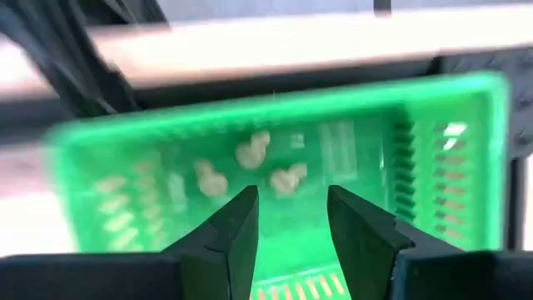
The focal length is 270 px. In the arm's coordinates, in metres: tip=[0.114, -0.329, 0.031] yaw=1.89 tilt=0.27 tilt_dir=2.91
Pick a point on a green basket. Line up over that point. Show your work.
Green basket: at (275, 158)
Where the gripper would land: (284, 178)
Error right in the picture: about -0.004 m
Error up in the picture: about 0.010 m
Picture right, in the arm's axes = (cos(yaw), sin(yaw)) = (cos(1.89), sin(1.89)) = (-0.314, 0.949)
Picture up, in the arm's axes = (-sin(yaw), cos(yaw)) = (-0.949, -0.314)
Move = error right * picture right + error up * picture up = -0.004 * (-0.314, 0.949) + 0.010 * (-0.949, -0.314) = (-0.008, -0.007) m
Goal = tip + move = (0.114, -0.329) + (-0.008, -0.007) = (0.106, -0.336) m
Length of the move = sqrt((-0.008)^2 + (-0.007)^2) = 0.011 m
Lined up already (within 0.02 m)? 0.011 < 0.02, so yes
